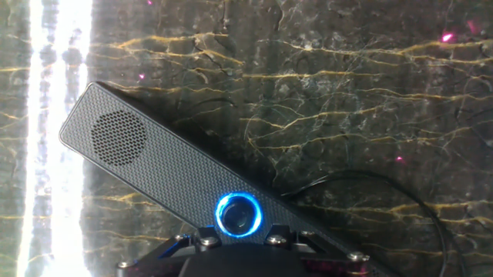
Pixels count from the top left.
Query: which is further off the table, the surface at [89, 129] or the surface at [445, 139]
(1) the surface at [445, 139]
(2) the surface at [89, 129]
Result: 2
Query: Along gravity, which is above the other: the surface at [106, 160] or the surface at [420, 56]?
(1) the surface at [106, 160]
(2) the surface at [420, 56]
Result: 1
